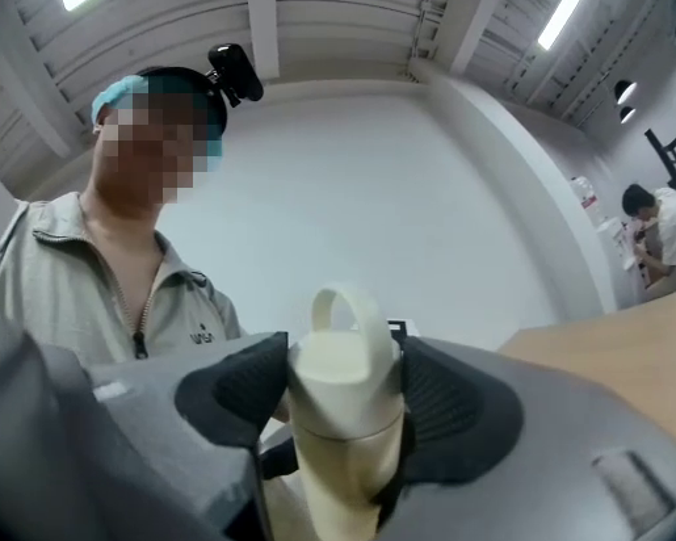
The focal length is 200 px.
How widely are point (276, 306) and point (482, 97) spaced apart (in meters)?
1.964

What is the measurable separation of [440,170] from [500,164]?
1.469ft

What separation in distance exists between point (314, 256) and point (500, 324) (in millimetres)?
890

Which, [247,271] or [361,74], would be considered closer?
[247,271]

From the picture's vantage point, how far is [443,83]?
99.7 centimetres

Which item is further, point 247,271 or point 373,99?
point 373,99

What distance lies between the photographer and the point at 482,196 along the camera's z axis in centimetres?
95.9

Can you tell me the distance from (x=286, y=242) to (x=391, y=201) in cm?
51.1

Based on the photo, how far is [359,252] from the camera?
2.570ft

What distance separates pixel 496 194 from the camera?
3.226ft

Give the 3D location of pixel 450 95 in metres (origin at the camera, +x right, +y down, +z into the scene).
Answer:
(0.834, -1.258, 0.996)

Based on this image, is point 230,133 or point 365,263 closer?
point 365,263

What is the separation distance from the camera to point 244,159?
2.824ft

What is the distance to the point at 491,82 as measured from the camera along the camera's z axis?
136.9 cm

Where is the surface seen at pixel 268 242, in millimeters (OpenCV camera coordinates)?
(-273, -107, 754)

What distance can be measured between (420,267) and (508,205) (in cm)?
83.0

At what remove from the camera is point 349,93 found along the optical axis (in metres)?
1.089

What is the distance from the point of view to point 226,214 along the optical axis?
76.9 cm

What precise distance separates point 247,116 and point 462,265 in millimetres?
1483

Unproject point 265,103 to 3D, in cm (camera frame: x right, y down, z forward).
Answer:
(-48.9, -107.5, 99.2)

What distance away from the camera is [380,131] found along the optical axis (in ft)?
3.319

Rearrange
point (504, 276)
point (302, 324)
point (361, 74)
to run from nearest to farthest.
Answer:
1. point (302, 324)
2. point (504, 276)
3. point (361, 74)

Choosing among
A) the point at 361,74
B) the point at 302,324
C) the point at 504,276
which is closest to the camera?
the point at 302,324
